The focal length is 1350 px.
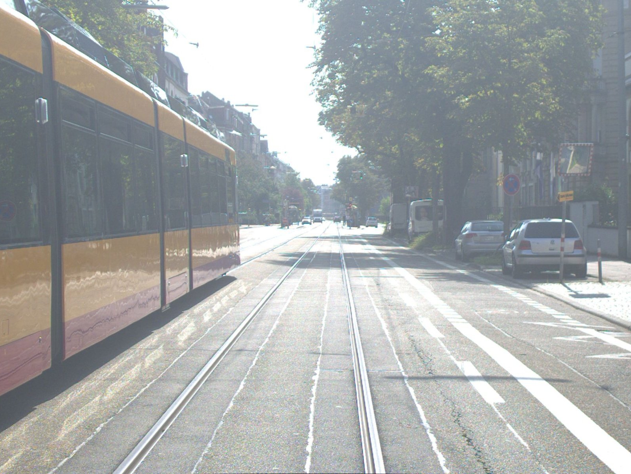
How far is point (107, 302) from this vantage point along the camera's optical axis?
12.4 meters

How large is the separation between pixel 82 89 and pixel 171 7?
34.0 metres

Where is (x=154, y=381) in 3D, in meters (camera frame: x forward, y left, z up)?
(11.96, 1.42, -1.27)

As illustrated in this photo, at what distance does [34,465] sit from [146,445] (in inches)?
38.1

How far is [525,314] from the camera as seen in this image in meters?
21.1

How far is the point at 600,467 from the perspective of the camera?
8.23 metres

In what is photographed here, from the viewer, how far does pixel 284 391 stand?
11451 millimetres

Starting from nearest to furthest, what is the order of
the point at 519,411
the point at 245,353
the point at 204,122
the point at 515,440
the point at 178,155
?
the point at 515,440, the point at 519,411, the point at 245,353, the point at 178,155, the point at 204,122

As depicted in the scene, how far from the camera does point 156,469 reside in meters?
7.72

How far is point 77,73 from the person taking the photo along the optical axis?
37.8 ft

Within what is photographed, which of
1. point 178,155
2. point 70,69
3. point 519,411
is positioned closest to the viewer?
point 519,411

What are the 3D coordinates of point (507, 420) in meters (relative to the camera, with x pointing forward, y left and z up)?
(10.01, -1.42, -1.35)

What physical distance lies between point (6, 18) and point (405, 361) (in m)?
5.98

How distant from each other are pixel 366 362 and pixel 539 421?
396 centimetres

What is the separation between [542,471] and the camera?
26.5ft

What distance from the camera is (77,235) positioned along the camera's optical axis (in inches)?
444

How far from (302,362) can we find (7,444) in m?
5.22

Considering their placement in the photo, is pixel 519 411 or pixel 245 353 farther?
pixel 245 353

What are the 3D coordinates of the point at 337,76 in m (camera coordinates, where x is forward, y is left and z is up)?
(64.85, -1.05, 7.65)

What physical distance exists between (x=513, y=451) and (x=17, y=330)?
3.40 metres

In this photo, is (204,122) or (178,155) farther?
(204,122)

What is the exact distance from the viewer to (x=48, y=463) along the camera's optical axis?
26.4 feet

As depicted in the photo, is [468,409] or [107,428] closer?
[107,428]
